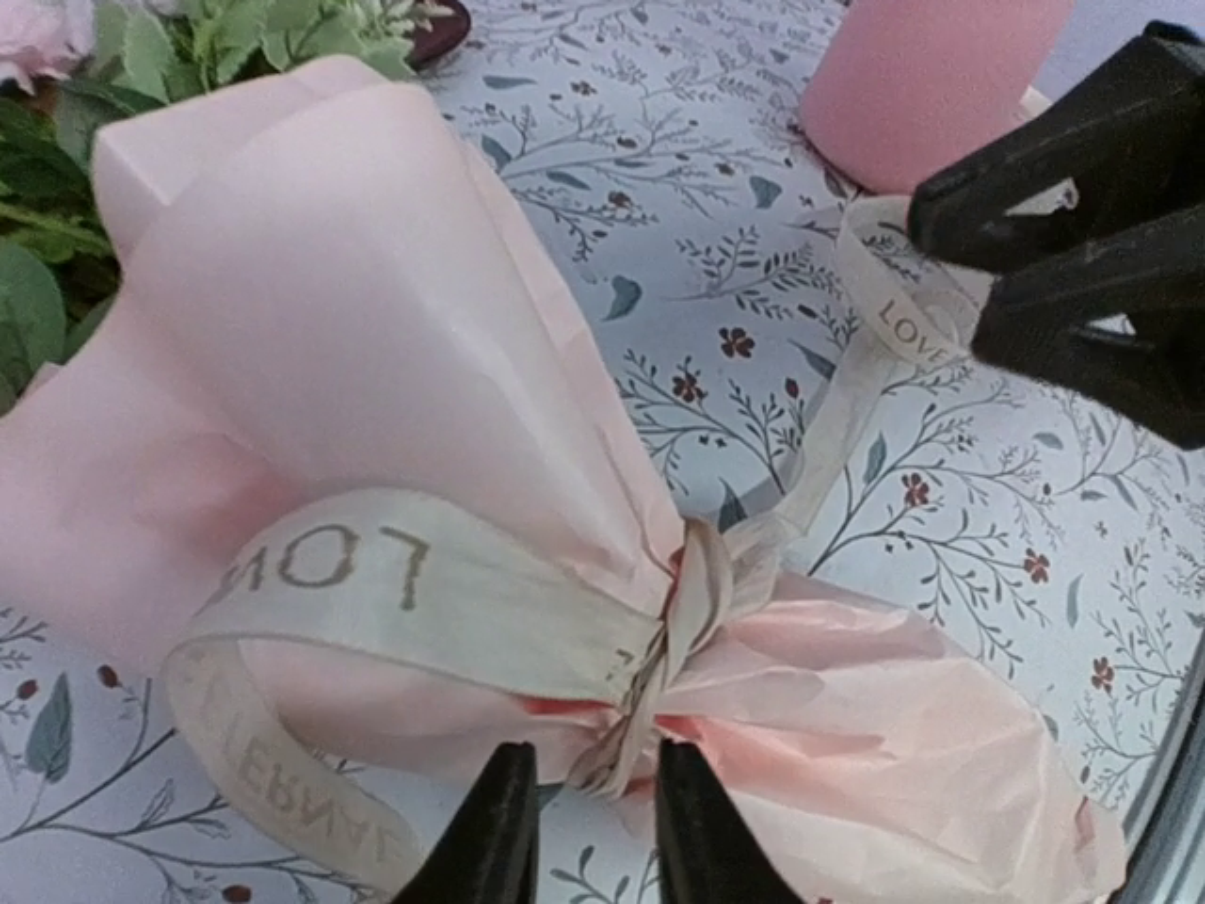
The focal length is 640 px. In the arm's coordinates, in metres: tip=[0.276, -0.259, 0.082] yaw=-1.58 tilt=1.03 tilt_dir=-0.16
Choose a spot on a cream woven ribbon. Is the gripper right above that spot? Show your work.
Cream woven ribbon: pixel (383, 575)
Where the gripper would land: (562, 776)
Offset right in the picture ≈ -0.034 m
Offset up in the picture ≈ 0.021 m
Picture right, in the arm's axes = (cos(yaw), sin(yaw)) = (cos(-1.58), sin(-1.58)) = (-0.009, -1.000)
Picture up, in the arm's axes = (-sin(yaw), cos(yaw)) = (1.000, -0.009)
Move = offset right * picture right + offset up * picture up = -0.034 * (-0.009, -1.000) + 0.021 * (1.000, -0.009) = (0.021, 0.034) m
Goal = tip + move = (0.276, -0.259) + (0.021, 0.034) = (0.297, -0.225) m
Distance to move = sqrt(0.021^2 + 0.034^2) = 0.040 m
Lined up (within 0.02 m)? 0.040 >= 0.02, so no
